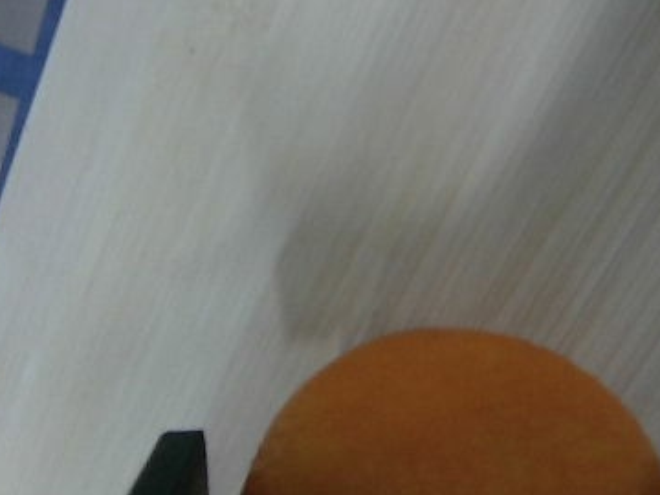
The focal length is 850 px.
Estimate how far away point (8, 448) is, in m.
0.180
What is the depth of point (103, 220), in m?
0.161
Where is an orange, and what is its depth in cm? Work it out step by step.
Position in the image: (442, 457)
Opposite edges: (255, 457), (657, 457)
Apparent size = 657 − 255 = 402 px
Physical size ≈ 6.0 cm
Distance from the camera = focal length × physical size / apparent size = 850 × 6.0 / 402 = 12.7 cm
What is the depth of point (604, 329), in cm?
16.1
